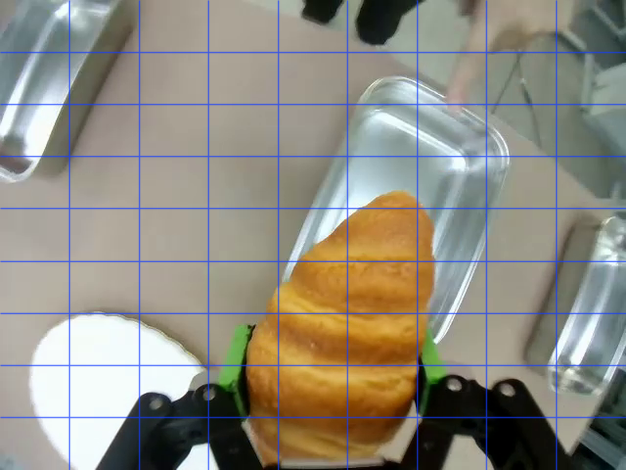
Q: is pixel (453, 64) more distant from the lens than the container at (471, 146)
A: Yes
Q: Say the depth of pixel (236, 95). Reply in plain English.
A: 273 mm from the camera.
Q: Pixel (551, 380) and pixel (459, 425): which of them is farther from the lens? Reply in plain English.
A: Pixel (551, 380) is more distant.
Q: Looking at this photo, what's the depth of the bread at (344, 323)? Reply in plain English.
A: Looks like 109 mm.
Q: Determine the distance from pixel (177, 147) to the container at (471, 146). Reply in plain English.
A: The distance is about 246 mm.
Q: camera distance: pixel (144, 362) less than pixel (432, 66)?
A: Yes
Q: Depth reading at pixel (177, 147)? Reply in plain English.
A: Depth: 272 mm.
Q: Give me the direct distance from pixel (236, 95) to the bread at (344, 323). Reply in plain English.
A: approx 233 mm
